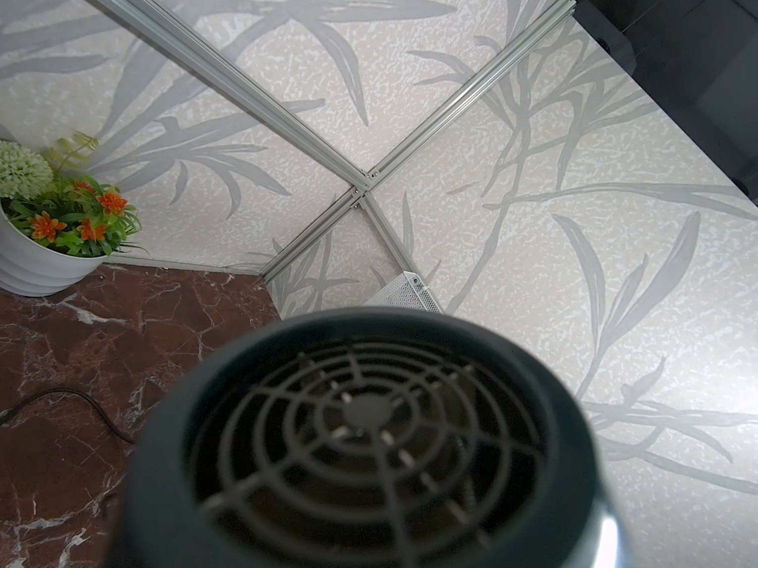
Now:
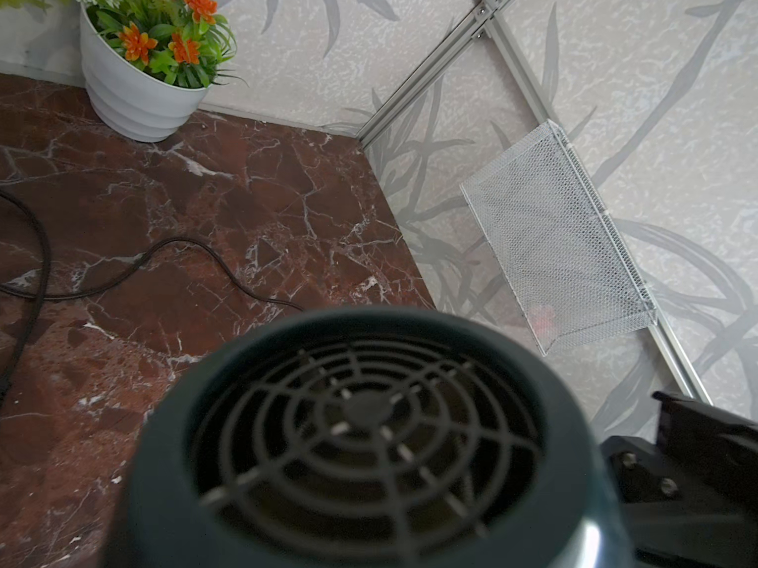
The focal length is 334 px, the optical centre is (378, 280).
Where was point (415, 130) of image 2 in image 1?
[311, 270]
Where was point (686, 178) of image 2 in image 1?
[504, 312]
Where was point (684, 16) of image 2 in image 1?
[482, 208]
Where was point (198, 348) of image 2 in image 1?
[56, 509]
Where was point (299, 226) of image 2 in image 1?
[192, 363]
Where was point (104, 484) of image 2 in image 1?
out of view
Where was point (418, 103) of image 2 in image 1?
[313, 249]
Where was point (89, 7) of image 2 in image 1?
[5, 200]
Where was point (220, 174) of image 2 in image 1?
[112, 320]
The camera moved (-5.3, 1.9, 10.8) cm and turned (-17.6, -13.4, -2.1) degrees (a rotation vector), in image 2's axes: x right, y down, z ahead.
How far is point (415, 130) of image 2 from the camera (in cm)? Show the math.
Same point in image 1: (311, 270)
Lens distortion: small, but non-square pixels can throw off triangulation
Depth by eye ≈ 79.8 cm
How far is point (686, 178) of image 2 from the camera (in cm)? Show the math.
Same point in image 1: (504, 312)
Lens distortion: small
Without the rotation = (504, 312) rotated by (17.6, 13.4, 2.1) degrees = (608, 212)
Disparity in x = 608 − 686 = -78 px
Pixels from centre = 608 − 378 = 230 px
Depth = (focal length × move right − pixels from centre × move ahead) / disparity = (334 × (-5.3) − 230 × 10.8) / (-78) = (-1770.2 − 2484) / (-78) = -4254.2 / (-78) = 54.5 cm
